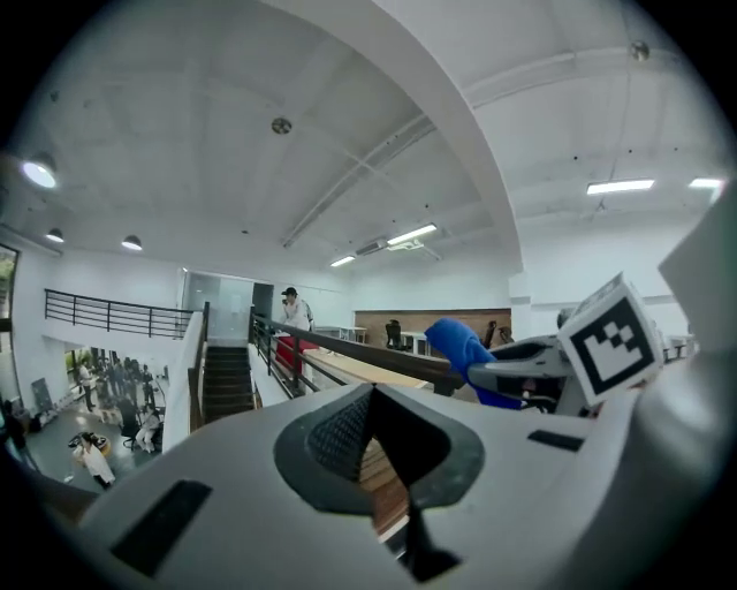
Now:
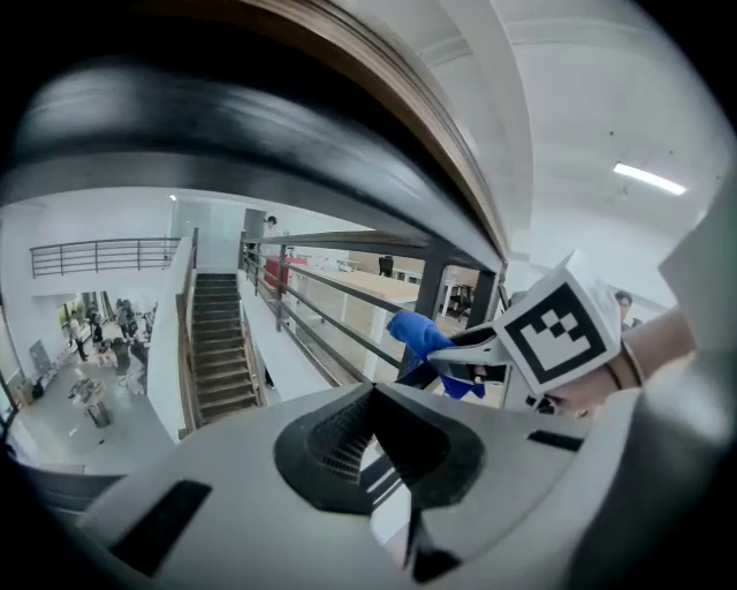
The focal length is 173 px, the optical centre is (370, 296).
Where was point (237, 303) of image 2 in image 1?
[249, 377]
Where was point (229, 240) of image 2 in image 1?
[239, 315]
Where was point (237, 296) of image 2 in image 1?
[249, 370]
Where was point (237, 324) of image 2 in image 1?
[249, 399]
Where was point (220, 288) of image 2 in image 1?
[231, 362]
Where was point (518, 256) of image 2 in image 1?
[519, 300]
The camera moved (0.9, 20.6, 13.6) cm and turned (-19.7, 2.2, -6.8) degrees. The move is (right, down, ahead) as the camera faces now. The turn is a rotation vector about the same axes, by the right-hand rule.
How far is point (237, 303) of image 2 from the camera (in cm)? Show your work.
Match in image 1: (249, 377)
Lens distortion: too large to triangulate
Depth by eye ≈ 396.9 cm
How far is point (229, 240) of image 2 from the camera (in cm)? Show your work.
Match in image 1: (239, 315)
Lens distortion: too large to triangulate
Depth by eye ≈ 538.2 cm
